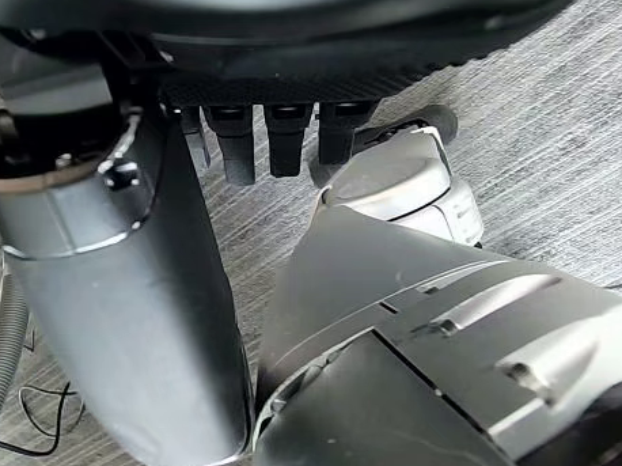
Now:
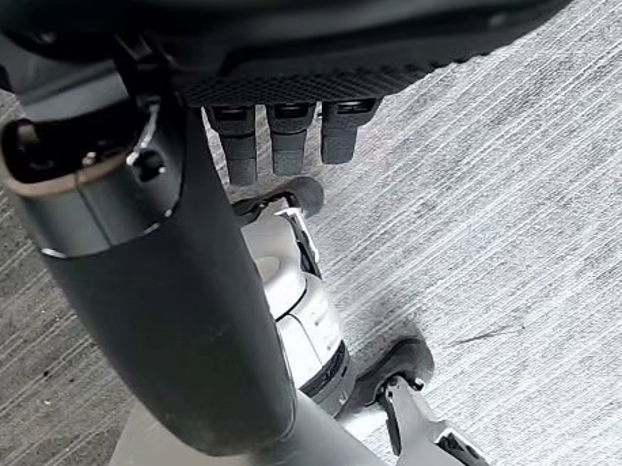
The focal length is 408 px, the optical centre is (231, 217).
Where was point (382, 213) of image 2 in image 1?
[521, 149]
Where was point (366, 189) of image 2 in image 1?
[506, 121]
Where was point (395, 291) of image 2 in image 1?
[523, 232]
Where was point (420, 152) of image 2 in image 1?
[577, 82]
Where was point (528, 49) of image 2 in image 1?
out of view
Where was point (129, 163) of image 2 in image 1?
moved
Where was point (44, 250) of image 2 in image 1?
on the gripper
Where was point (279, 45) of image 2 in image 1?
on the gripper
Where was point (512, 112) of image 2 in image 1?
out of view
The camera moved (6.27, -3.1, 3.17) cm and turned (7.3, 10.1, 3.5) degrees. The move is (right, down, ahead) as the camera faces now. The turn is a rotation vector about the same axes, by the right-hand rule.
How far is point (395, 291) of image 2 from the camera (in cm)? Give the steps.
In image 1: (523, 232)
Lens distortion: small
Without the rotation = (523, 232) rotated by (-7.3, -10.1, -3.5) degrees = (429, 266)
Disparity in x = 429 − 395 = 34 px
Pixels from centre = 429 − 231 = 198 px
Depth = (focal length × move right − pixels from centre × move ahead) / disparity = (408 × 6.27 − 198 × 3.17) / 34 = (2558.16 − 627.66) / 34 = 1930.5 / 34 = 56.8 cm
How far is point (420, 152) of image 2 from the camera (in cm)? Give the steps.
In image 1: (577, 82)
Lens distortion: small
Without the rotation = (577, 82) rotated by (-7.3, -10.1, -3.5) degrees = (454, 134)
Disparity in x = 454 − 420 = 34 px
Pixels from centre = 454 − 231 = 223 px
Depth = (focal length × move right − pixels from centre × move ahead) / disparity = (408 × 6.27 − 223 × 3.17) / 34 = (2558.16 − 706.91) / 34 = 1851.25 / 34 = 54.4 cm
